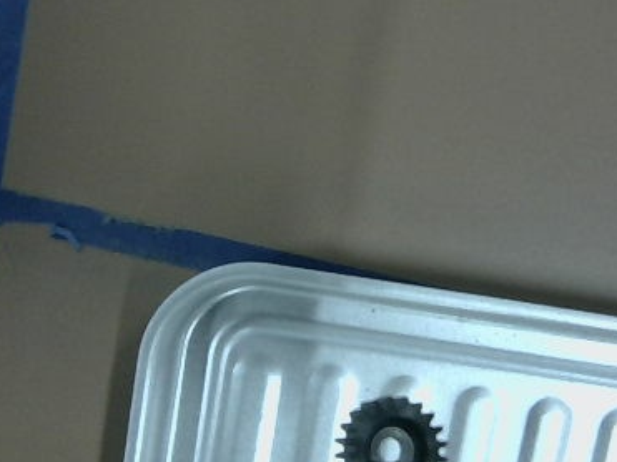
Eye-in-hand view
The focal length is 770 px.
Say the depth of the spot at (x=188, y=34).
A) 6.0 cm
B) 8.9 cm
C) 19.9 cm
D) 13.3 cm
C
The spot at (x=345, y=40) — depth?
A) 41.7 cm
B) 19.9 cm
B
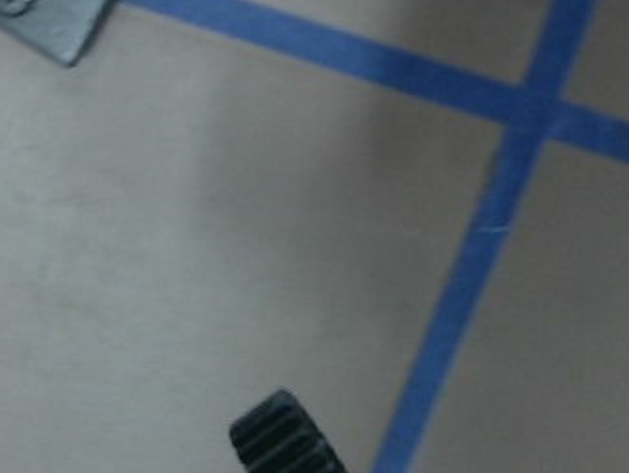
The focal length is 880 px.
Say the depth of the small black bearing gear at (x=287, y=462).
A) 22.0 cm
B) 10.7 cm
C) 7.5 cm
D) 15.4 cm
D
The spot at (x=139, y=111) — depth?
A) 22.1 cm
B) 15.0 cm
A
